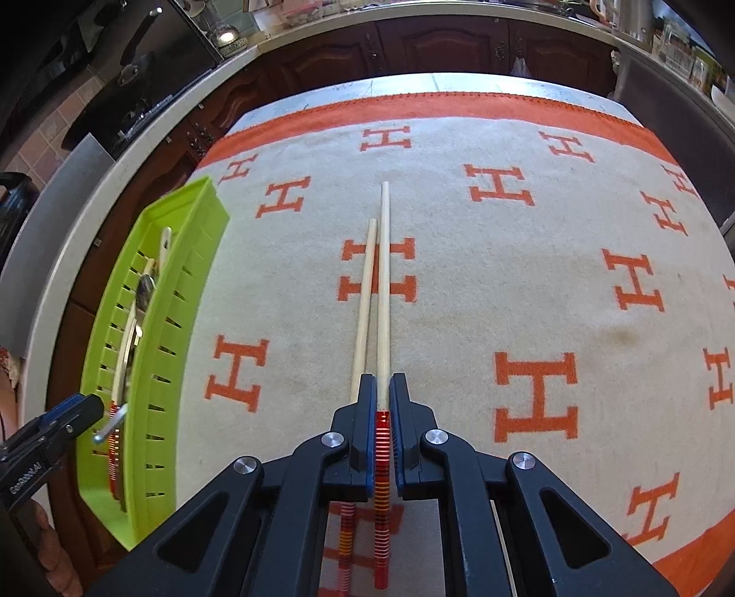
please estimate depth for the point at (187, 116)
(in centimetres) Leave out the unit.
36.0
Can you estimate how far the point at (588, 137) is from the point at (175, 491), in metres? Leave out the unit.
0.483
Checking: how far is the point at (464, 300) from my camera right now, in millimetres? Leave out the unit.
149
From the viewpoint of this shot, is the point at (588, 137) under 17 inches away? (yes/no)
yes
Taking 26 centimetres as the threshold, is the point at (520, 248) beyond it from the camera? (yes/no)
no
